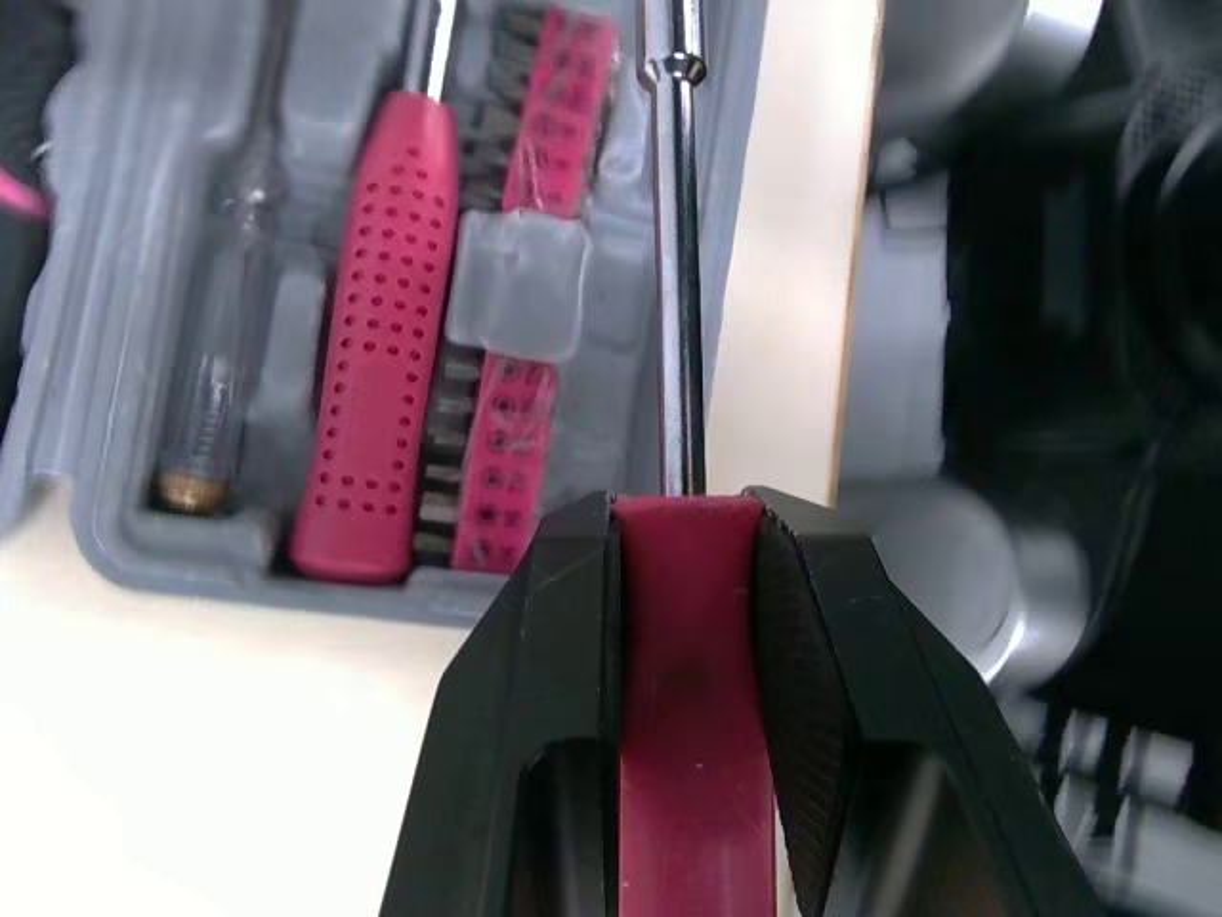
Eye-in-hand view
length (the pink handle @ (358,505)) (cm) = 10.0
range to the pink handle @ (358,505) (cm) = 14.9
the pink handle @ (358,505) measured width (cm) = 2.1
